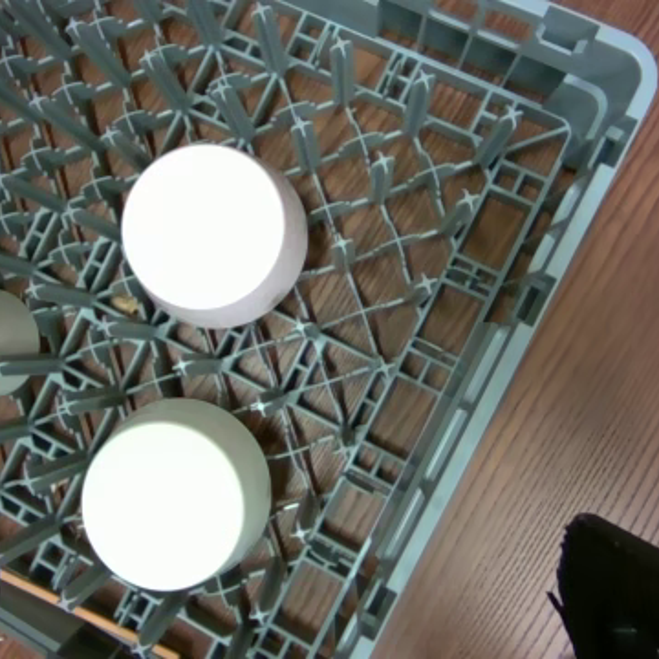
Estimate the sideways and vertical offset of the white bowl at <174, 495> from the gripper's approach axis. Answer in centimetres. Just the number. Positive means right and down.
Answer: (-5.9, 15.9)
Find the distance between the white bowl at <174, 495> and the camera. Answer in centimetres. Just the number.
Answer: 34.2
